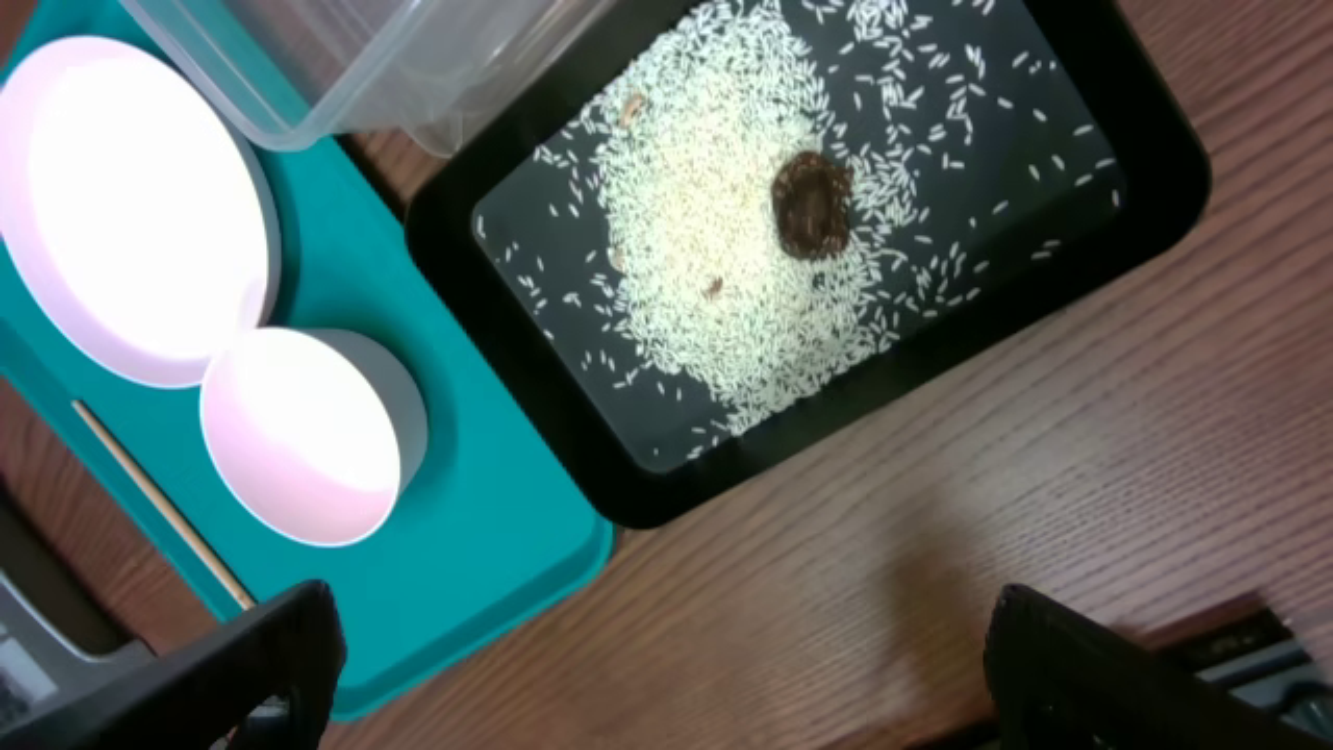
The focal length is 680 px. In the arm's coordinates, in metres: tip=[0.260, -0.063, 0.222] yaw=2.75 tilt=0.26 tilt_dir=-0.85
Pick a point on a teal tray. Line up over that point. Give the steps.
Teal tray: at (492, 540)
Going straight down, the gripper lands at: (781, 298)
Error right in the picture ≈ -0.157 m
Error up in the picture ≈ -0.151 m
Picture right, in the arm's axes = (cos(yaw), sin(yaw)) = (cos(2.75), sin(2.75)) = (-0.924, 0.382)
Picture up, in the arm's axes = (-sin(yaw), cos(yaw)) = (-0.382, -0.924)
Move = error right × picture right + error up × picture up = -0.157 × (-0.924, 0.382) + (-0.151) × (-0.382, -0.924) = (0.203, 0.080) m
Target = tip + move = (0.260, -0.063) + (0.203, 0.080) = (0.463, 0.017) m
Distance to move = √(0.203² + 0.080²) = 0.218 m
Already lined up (within 0.02 m)? 0.218 ≥ 0.02, so no
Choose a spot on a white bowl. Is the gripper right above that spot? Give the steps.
White bowl: at (313, 409)
Going straight down, the gripper lands at: (781, 298)
Error right in the picture ≈ -0.259 m
Error up in the picture ≈ -0.077 m
Picture right, in the arm's axes = (cos(yaw), sin(yaw)) = (cos(2.75), sin(2.75)) = (-0.924, 0.382)
Picture up, in the arm's axes = (-sin(yaw), cos(yaw)) = (-0.382, -0.924)
Move = error right × picture right + error up × picture up = -0.259 × (-0.924, 0.382) + (-0.077) × (-0.382, -0.924) = (0.269, -0.028) m
Target = tip + move = (0.260, -0.063) + (0.269, -0.028) = (0.529, -0.091) m
Distance to move = √(0.269² + (-0.028)²) = 0.270 m
Lined up (within 0.02 m)? 0.270 ≥ 0.02, so no
